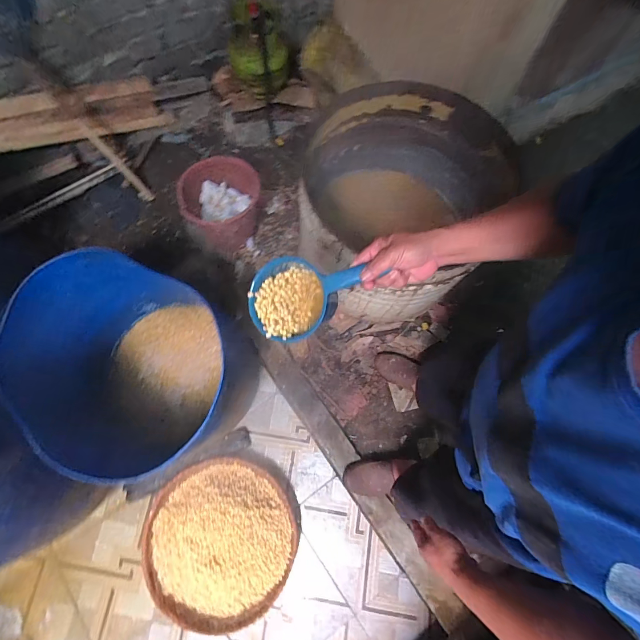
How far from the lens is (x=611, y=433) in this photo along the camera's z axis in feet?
0.72

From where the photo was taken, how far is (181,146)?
1616 mm

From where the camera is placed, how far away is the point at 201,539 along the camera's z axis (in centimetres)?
118.7

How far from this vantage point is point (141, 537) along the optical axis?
1.30 meters

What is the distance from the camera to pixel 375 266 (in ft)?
1.68

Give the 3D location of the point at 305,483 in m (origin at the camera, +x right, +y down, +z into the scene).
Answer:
(-0.057, 0.638, 1.366)

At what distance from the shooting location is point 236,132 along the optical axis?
1.62 metres

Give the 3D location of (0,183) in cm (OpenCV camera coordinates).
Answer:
(-126.0, -53.6, 138.0)

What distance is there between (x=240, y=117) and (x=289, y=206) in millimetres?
500

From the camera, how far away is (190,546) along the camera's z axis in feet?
3.92

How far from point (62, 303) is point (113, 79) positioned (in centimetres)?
96.9

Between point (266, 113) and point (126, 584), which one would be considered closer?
point (126, 584)

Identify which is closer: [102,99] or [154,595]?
[154,595]

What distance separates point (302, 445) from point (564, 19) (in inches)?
71.47

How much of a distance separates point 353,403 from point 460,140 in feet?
3.18

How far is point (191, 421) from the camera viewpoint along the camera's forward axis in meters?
1.33

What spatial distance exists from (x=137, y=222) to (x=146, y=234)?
72mm

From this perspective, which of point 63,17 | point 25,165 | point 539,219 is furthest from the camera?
point 25,165

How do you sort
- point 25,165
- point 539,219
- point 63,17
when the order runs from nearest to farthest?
point 539,219
point 63,17
point 25,165

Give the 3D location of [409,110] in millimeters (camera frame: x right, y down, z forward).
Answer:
(265, -619, 1034)

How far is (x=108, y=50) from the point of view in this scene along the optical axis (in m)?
1.36

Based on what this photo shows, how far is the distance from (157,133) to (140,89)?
171 mm

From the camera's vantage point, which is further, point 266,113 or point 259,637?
point 266,113
